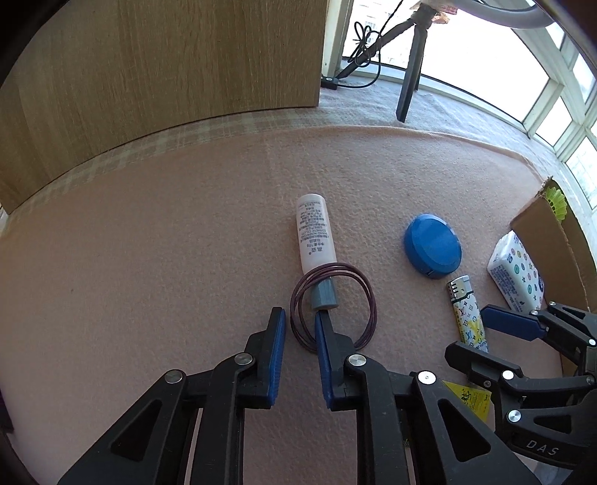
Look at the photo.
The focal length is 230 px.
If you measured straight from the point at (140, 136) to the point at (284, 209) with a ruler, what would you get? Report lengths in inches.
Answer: approx. 8.0 inches
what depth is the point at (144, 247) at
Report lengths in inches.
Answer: approx. 5.5 inches
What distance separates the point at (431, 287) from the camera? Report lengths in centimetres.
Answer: approx. 14.6 centimetres
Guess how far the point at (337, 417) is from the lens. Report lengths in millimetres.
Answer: approx. 106 millimetres
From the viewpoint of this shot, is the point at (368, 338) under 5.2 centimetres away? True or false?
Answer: false
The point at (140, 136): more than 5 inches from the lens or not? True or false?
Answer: true
